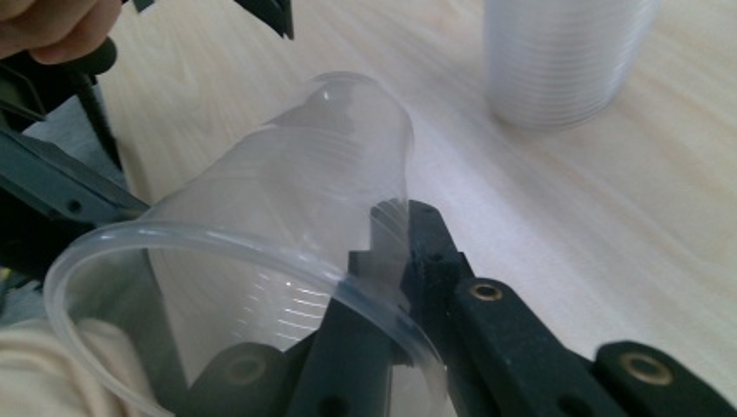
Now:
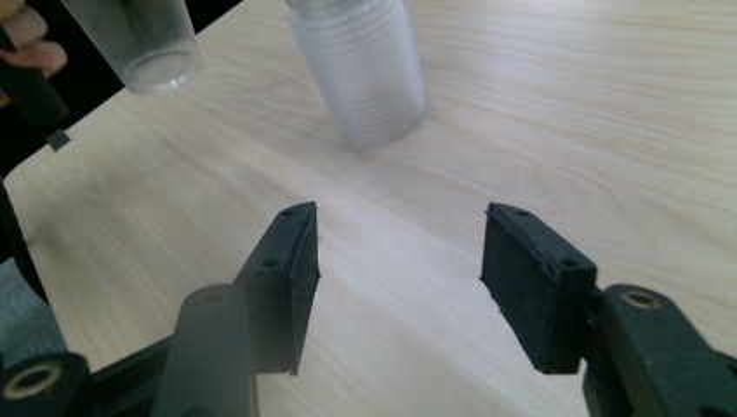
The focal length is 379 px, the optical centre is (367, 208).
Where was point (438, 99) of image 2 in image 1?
[637, 79]
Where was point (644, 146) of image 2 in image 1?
out of view
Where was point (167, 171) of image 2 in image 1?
[262, 79]
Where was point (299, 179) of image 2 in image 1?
[422, 144]
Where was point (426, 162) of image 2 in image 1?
[599, 174]
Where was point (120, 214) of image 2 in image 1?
[207, 121]
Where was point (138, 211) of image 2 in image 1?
[226, 123]
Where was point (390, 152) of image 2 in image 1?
[550, 141]
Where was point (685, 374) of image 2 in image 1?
on the gripper
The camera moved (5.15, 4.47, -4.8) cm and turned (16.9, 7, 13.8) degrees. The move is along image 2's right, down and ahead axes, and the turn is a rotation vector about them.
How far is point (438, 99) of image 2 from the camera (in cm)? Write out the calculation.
Same point in image 1: (637, 79)
Lens distortion: small
Corrected for the turn = (637, 79) rotated by (-16.9, -7, -13.8) degrees = (537, 153)
Shift in x = 537 - 438 = 99 px
Pixels from centre = 537 - 367 = 170 px
Depth = (focal length · move right - pixels from centre · move ahead) / shift = (379 · 5.15 - 170 · (-4.8)) / 99 = (1951.85 - (-816)) / 99 = 2767.85 / 99 = 28.0 cm
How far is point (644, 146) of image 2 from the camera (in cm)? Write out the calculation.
Same point in image 1: out of view, so can't triangulate
Estimated depth ≈ 20.2 cm
